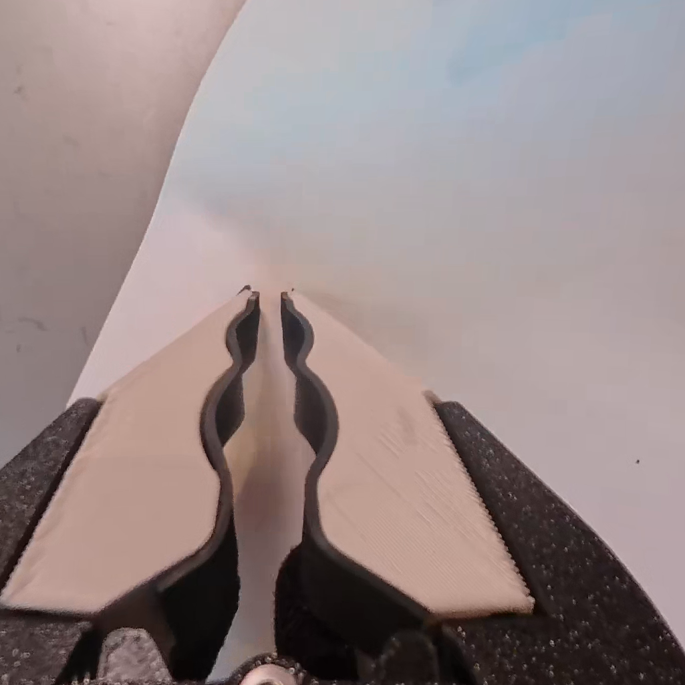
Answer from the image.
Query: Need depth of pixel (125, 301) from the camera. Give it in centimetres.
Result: 15.0 centimetres
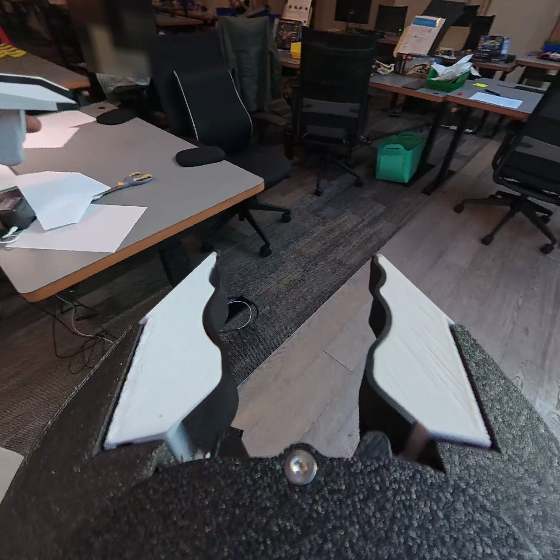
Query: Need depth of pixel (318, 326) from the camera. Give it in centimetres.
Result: 141.6 centimetres
